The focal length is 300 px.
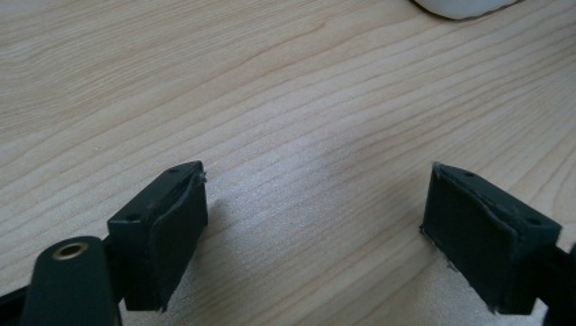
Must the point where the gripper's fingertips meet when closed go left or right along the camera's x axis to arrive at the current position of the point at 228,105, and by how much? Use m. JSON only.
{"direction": "left", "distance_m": 0.035}

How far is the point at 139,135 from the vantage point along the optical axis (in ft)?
0.39

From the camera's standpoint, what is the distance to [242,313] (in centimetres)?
8.8

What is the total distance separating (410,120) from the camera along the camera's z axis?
123 mm

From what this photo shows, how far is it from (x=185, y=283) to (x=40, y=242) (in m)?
0.05

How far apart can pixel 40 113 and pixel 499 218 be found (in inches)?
6.42

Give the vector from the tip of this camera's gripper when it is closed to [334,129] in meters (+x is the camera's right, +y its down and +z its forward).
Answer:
(0.009, -0.020, 0.008)

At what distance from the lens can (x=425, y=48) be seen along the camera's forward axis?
0.14 metres

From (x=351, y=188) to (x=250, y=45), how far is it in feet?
0.28

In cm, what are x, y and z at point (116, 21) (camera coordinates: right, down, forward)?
(-8.9, -7.4, 15.2)

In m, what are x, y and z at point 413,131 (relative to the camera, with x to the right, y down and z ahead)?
(0.052, -0.013, 0.121)

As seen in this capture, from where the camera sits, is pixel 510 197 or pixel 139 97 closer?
pixel 510 197

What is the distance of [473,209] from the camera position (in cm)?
6.7

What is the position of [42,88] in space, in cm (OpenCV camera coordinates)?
(-10.8, -3.2, 12.9)

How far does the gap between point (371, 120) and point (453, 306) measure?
72mm

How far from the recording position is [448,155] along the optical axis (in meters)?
0.12

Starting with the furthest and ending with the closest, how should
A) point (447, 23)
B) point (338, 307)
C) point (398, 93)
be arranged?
point (447, 23), point (398, 93), point (338, 307)

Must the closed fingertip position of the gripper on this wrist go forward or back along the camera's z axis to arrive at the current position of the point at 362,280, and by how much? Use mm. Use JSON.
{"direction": "back", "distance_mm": 20}

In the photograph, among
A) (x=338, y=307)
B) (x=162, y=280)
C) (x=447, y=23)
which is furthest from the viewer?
(x=447, y=23)

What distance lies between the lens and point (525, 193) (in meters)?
0.11

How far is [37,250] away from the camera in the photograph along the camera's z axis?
0.10 m

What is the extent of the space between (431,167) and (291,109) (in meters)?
0.06

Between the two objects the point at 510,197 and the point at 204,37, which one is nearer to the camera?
the point at 510,197

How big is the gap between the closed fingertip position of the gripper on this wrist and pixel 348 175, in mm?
13

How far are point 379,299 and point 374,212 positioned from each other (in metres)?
0.03

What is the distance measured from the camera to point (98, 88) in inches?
5.09
